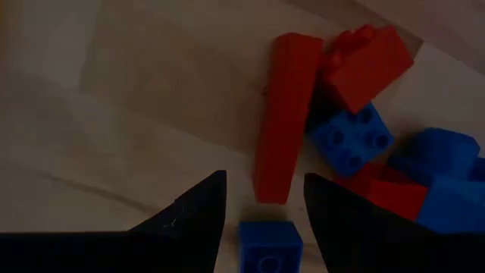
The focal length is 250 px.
* **finger-to-small blue block gap:** 4.1 cm.
* **finger-to-long red bar gap:** 2.8 cm.
